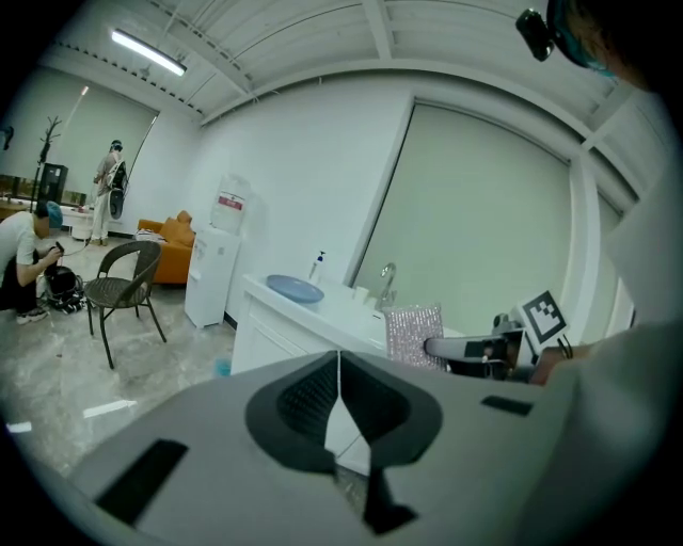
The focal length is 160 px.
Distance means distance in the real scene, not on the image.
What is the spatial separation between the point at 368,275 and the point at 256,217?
104.4 cm

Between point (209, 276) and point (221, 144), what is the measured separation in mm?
2132

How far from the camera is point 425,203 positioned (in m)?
0.953

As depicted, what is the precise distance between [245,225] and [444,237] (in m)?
1.560

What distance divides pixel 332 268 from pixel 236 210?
0.943m

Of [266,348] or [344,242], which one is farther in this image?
[344,242]

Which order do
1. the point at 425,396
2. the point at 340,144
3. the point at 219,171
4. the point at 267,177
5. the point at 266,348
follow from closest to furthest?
1. the point at 425,396
2. the point at 266,348
3. the point at 340,144
4. the point at 267,177
5. the point at 219,171

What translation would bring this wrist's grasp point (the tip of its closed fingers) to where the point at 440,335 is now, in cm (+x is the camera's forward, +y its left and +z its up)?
(9.6, -13.7, -3.9)

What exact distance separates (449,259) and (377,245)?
1.560 ft

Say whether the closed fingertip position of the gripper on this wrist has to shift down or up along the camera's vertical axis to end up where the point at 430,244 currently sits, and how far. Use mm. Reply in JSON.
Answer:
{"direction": "up", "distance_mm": 231}

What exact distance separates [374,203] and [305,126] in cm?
103.4

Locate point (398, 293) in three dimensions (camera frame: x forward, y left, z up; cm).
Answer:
(99.3, -36.9, -13.6)

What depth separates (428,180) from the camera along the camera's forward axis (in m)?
0.945

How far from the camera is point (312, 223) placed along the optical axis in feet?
3.441

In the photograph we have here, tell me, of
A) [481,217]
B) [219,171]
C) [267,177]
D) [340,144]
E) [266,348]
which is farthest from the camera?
[219,171]

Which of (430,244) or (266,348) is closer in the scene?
(266,348)

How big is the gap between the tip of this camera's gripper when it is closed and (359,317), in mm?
584

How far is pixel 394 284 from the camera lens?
1.004 metres

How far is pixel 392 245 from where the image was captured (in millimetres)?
1018

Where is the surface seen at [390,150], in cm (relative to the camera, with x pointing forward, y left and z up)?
(88.3, -32.1, 79.9)

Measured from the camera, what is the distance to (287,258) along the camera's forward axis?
3.631ft

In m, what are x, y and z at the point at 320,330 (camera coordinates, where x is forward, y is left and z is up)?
(0.458, 0.060, -0.170)

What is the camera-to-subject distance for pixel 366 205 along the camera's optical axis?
92.6cm

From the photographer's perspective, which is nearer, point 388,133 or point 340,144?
point 388,133

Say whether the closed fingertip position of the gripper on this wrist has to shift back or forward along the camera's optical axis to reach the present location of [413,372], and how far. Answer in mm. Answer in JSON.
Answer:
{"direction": "back", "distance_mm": 43}

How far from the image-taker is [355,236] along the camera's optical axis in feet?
3.095

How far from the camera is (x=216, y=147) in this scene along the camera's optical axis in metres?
1.722
